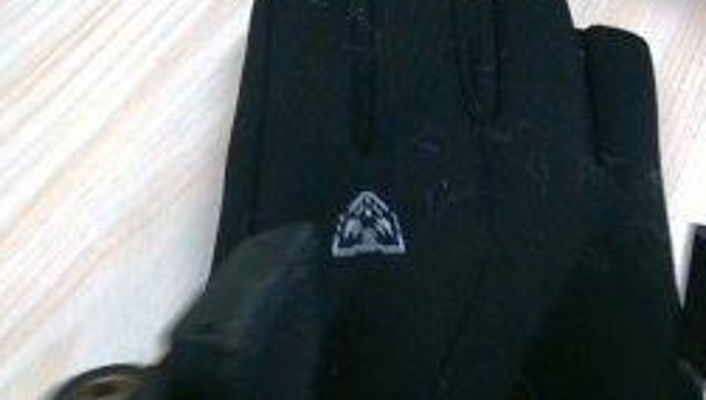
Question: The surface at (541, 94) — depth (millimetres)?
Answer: 149

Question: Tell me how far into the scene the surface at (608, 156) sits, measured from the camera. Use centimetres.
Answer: 13.8

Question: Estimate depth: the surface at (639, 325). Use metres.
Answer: 0.115

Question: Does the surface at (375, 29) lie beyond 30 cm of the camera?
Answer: nope

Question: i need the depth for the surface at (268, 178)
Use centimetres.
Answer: 14.0

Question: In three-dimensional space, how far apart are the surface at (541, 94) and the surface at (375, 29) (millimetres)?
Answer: 48

